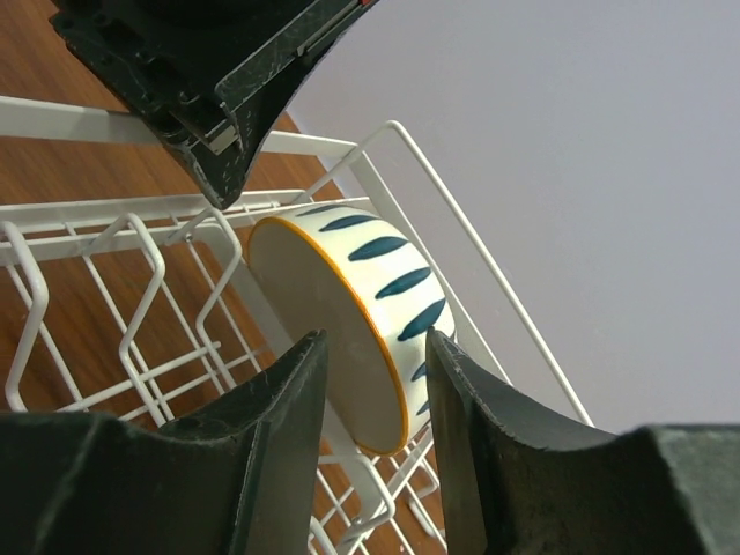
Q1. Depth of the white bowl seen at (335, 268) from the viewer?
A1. 15.4 cm

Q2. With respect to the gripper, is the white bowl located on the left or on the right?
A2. left

